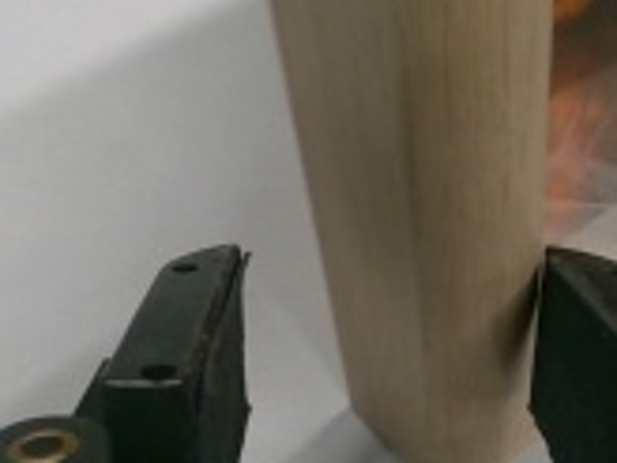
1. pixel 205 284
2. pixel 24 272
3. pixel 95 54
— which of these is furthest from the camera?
pixel 95 54

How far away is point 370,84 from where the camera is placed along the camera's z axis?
0.255 feet

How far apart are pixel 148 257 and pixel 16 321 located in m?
0.027

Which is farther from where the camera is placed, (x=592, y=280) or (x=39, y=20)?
(x=39, y=20)

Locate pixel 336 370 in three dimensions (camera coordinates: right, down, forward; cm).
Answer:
(0.5, 2.6, 14.9)

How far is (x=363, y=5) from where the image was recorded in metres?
0.073

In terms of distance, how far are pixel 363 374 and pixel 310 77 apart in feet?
0.172

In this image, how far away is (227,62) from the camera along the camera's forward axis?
0.600 feet

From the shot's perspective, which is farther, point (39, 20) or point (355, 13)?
point (39, 20)

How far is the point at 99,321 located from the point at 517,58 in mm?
99

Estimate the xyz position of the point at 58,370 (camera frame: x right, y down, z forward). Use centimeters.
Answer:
(-4.4, 2.5, 14.3)

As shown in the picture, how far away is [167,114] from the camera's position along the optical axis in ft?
0.571

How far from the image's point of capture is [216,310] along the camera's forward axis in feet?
0.282

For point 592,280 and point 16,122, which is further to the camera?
point 16,122

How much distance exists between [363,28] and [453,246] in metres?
0.024

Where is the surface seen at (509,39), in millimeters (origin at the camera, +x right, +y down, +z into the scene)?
(18, -17, 73)

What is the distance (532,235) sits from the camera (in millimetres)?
88

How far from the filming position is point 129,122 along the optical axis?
17.2cm

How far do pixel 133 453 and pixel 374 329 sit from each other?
4.0cm

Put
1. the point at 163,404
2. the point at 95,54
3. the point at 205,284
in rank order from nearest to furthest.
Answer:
the point at 163,404, the point at 205,284, the point at 95,54

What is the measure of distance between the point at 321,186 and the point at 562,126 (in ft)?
0.165

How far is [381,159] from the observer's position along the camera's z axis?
8.2cm

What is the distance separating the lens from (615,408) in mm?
77
